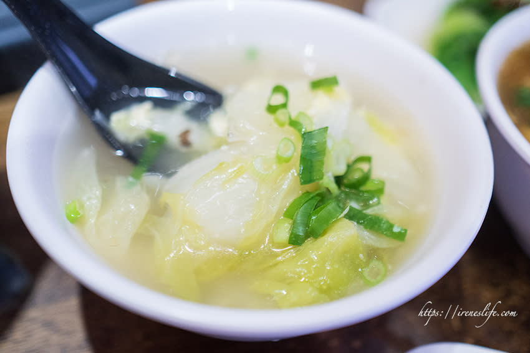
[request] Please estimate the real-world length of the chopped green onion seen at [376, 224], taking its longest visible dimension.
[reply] 0.018 m
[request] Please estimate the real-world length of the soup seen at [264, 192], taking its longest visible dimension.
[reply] 0.102 m
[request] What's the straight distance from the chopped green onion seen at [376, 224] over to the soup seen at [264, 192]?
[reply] 0.033 m
